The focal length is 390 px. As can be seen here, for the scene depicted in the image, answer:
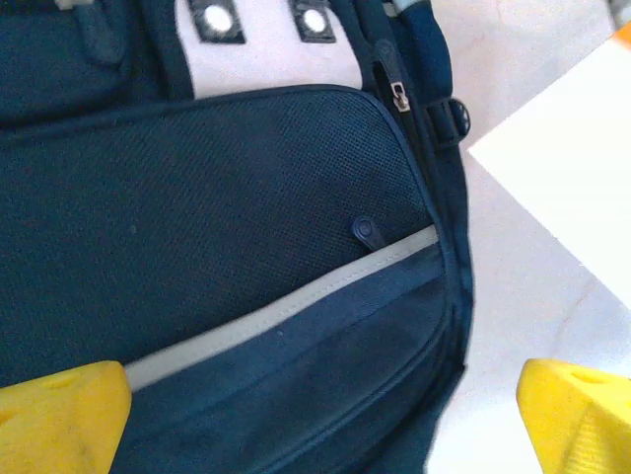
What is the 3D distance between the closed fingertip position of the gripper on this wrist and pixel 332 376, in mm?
92

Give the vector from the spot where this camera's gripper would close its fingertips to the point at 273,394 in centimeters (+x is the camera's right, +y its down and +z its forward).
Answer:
(-2.0, 3.4, 7.5)

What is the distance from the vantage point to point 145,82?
0.177 m

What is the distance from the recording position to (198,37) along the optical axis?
188 mm

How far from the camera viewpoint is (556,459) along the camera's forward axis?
8.0 cm

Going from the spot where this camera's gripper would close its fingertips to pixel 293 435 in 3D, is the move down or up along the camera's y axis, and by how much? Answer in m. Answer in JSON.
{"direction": "down", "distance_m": 0.052}

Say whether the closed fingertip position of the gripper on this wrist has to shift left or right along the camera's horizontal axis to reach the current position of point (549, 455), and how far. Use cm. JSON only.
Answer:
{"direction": "right", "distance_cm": 4.9}

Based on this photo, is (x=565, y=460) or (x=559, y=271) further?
(x=559, y=271)

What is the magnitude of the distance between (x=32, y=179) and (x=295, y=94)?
12.6cm

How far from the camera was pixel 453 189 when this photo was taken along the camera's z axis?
252mm

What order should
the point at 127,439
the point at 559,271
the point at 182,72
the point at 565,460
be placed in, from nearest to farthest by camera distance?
the point at 565,460 < the point at 127,439 < the point at 182,72 < the point at 559,271

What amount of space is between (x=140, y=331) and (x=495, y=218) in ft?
1.034

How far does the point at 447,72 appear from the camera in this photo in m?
0.270

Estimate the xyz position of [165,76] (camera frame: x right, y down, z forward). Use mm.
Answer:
(-71, -75, 180)

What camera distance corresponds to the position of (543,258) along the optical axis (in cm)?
37.6

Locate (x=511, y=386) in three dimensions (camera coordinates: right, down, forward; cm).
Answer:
(16.4, 12.6, 32.4)

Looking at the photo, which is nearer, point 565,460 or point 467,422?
point 565,460

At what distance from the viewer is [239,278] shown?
0.566ft

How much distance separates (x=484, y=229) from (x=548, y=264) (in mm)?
91

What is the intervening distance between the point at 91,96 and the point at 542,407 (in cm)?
19.2

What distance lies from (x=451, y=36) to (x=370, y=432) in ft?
1.181

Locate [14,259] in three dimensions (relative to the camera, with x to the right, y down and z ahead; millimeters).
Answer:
(-109, 8, 139)

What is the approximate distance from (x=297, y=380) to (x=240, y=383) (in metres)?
0.026

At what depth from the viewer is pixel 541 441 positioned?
0.086 m

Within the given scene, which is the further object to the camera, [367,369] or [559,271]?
[559,271]

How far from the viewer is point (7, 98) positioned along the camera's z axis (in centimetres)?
15.1

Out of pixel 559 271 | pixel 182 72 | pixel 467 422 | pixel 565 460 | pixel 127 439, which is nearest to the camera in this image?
pixel 565 460
